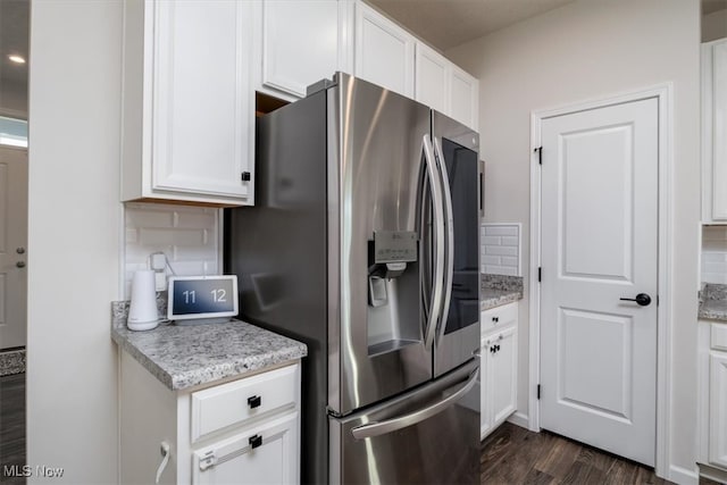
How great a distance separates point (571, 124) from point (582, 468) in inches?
80.3

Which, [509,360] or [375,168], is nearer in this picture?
[375,168]

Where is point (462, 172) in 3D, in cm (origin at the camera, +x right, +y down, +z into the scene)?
(44, -31, 161)

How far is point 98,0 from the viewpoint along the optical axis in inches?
55.9

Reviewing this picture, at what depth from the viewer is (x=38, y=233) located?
1.31 metres

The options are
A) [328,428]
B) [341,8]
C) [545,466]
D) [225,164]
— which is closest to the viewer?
[328,428]

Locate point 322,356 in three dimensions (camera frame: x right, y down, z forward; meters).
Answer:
(-0.13, 0.36, 1.16)

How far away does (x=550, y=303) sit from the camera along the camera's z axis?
242 cm

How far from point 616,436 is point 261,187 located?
2.45 meters

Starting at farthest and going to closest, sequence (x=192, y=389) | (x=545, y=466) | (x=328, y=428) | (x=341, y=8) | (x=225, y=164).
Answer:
(x=545, y=466) > (x=341, y=8) > (x=225, y=164) > (x=328, y=428) > (x=192, y=389)

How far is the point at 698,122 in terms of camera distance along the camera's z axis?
1915mm

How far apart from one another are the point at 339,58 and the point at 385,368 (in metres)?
1.40

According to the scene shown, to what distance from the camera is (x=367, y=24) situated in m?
1.85

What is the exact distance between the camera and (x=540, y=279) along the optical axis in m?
2.47

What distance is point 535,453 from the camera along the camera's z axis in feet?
7.22

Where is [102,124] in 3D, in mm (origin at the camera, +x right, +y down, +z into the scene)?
(-1019, -462, 1434)

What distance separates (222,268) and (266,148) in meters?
0.62

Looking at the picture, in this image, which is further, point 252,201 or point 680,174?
point 680,174

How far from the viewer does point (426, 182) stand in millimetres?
1343

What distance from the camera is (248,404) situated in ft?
3.46

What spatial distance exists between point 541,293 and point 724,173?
44.6 inches

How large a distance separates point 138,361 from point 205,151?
0.75 meters

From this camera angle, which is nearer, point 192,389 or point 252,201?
point 192,389
